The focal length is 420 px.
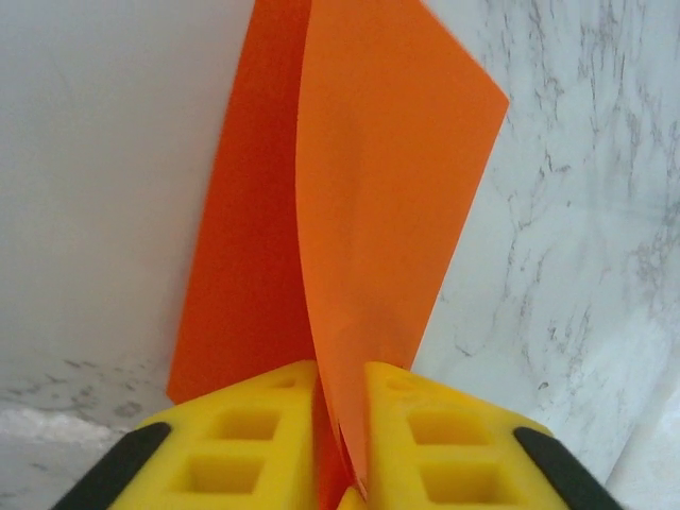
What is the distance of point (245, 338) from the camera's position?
0.106m

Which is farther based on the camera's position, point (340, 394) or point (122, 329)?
point (340, 394)

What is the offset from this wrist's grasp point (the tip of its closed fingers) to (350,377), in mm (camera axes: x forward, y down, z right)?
(41, 11, 3)

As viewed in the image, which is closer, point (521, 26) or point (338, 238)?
point (338, 238)

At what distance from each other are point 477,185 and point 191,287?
0.108m

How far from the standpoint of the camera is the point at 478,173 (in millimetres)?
151

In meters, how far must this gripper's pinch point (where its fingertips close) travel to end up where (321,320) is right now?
0.028

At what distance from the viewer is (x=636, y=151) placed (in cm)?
24.8

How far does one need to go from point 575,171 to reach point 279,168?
0.169 metres

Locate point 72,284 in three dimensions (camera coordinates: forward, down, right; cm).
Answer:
(8.0, 0.6, -5.2)

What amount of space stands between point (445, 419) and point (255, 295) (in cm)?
5.4

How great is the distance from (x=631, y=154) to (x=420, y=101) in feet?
0.641

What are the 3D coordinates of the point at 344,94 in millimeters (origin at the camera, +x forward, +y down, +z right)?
(103, -40, 2)

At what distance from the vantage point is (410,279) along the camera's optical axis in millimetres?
143

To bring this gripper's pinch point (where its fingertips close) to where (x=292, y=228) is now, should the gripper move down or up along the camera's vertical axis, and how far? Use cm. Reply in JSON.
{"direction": "up", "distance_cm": 3.6}

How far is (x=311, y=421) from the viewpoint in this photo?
2.84 inches

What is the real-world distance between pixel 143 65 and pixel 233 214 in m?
0.034

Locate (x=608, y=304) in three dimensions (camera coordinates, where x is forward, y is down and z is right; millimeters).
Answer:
(307, 38, 201)

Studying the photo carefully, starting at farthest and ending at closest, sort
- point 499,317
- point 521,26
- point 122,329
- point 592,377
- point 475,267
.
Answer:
point 592,377
point 499,317
point 475,267
point 521,26
point 122,329

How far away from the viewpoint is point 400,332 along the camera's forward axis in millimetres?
148

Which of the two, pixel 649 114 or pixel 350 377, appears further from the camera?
pixel 649 114

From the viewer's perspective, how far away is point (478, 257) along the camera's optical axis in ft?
0.558

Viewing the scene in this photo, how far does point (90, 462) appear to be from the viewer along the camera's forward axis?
0.093 m

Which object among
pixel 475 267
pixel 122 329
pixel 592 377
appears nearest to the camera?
pixel 122 329

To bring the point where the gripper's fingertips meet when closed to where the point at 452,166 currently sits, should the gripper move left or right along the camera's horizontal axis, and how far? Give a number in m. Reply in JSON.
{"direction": "right", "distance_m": 0.037}

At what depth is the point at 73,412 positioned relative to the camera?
3.44 inches
